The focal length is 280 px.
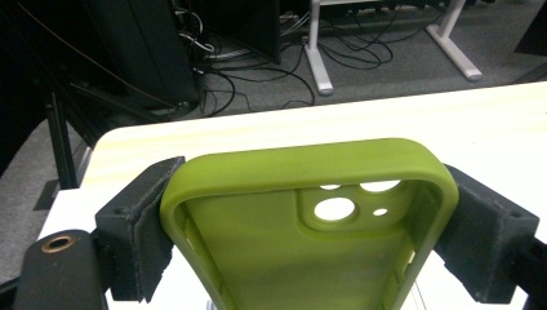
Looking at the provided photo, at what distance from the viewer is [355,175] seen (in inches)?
2.55

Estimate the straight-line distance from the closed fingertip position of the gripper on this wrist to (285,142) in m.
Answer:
0.205

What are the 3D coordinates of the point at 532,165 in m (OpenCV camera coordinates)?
(0.242, 0.010, 0.260)

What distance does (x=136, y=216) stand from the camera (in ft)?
0.215

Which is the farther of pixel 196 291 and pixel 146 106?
pixel 146 106

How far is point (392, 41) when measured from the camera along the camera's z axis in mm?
1631

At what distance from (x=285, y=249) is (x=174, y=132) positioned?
0.272 meters

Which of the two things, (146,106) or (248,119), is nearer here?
(248,119)

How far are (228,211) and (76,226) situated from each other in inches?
9.15

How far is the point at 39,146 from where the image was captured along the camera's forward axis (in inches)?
47.22

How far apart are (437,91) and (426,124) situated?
123.3cm

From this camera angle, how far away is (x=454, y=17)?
58.60 inches

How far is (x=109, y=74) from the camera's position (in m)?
1.110

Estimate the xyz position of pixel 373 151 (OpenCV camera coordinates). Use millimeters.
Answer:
(25, -1, 69)

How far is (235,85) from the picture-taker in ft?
4.841

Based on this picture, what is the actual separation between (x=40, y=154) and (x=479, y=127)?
1489 mm

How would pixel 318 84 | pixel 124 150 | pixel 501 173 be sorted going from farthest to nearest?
pixel 318 84, pixel 124 150, pixel 501 173

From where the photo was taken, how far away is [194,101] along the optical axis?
1.307 meters

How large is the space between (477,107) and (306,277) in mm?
352

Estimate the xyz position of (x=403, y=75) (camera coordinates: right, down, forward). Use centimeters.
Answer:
(67.1, -41.2, 144.4)

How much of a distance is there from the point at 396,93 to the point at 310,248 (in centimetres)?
143.8

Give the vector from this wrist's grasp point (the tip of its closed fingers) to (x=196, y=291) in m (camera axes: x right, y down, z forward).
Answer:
(-0.068, 0.096, 0.099)

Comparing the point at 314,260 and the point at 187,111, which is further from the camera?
the point at 187,111

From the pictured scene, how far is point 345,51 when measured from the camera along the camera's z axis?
1606 mm

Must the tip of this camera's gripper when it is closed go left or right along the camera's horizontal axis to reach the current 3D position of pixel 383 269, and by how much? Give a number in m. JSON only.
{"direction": "right", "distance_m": 0.030}

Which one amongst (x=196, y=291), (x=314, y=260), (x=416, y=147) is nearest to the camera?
(x=416, y=147)

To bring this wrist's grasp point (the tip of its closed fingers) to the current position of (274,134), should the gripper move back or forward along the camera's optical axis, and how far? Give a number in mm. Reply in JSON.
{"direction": "forward", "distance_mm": 209}
